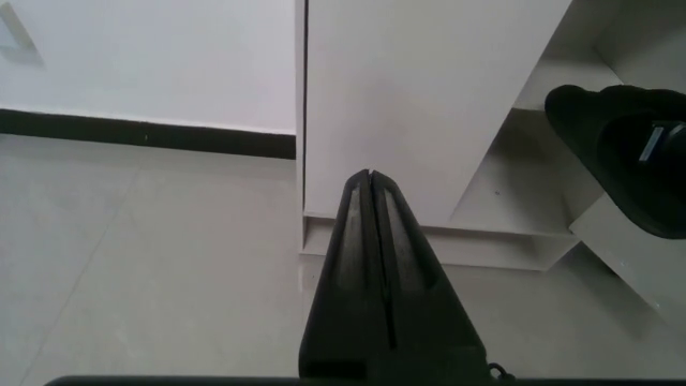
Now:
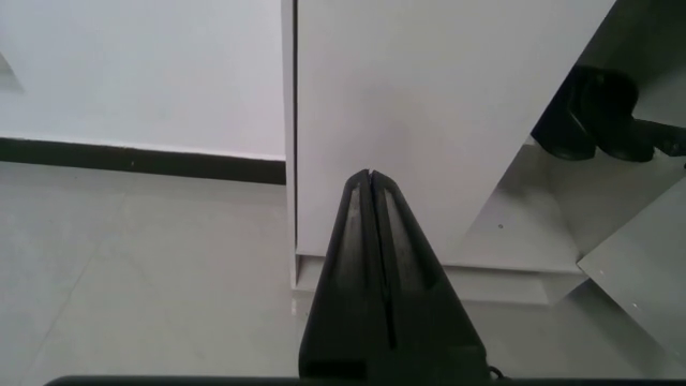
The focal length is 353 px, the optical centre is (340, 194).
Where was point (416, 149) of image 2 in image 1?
[416, 105]
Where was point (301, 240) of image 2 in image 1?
[309, 203]
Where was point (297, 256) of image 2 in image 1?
[304, 218]
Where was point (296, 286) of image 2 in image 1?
[303, 250]
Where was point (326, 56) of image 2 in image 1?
[337, 13]
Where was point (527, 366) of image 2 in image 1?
[521, 324]
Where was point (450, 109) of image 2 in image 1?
[447, 65]
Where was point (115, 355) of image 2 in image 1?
[135, 310]
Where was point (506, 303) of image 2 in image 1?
[501, 269]
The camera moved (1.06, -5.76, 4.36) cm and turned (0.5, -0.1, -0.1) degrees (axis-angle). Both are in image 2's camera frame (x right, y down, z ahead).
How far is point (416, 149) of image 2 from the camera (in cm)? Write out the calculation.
In image 1: (416, 105)
Lens distortion: small
Without the rotation = (416, 105) rotated by (-0.5, 0.1, 0.1) degrees = (417, 108)
Shift in y = 108 - 149 = -41 px
Pixels from centre = 108 - 194 = -86 px
Depth = (focal length · move down - pixels from centre · move ahead) / shift = (353 · (-5.76) - (-86) · 4.36) / (-41) = (-2033.28 - (-374.96)) / (-41) = -1658.32 / (-41) = 40.4 cm
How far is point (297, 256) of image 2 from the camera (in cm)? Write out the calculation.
In image 1: (304, 218)
Lens distortion: small
Without the rotation = (304, 218) rotated by (-0.5, 0.1, 0.1) degrees = (305, 221)
Shift in y = 221 - 256 = -35 px
Pixels from centre = 221 - 194 = 27 px
Depth = (focal length · move down - pixels from centre · move ahead) / shift = (353 · (-5.76) - 27 · 4.36) / (-35) = (-2033.28 - 117.72) / (-35) = -2151 / (-35) = 61.5 cm
